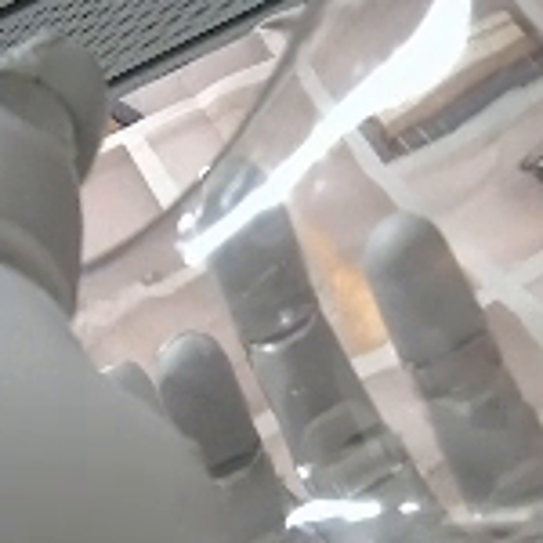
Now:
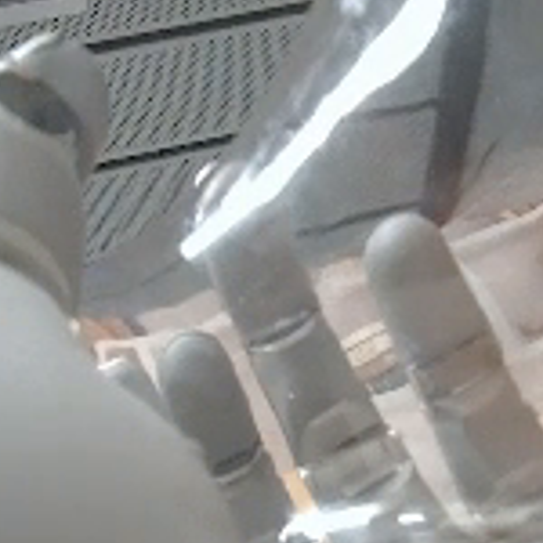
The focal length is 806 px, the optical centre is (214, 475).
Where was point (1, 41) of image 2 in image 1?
out of view
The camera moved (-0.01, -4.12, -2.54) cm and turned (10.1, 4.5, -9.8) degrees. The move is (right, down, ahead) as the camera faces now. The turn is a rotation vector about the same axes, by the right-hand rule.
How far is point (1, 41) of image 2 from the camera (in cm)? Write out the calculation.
Match in image 1: out of view, so can't triangulate
Estimated depth ≈ 126.3 cm
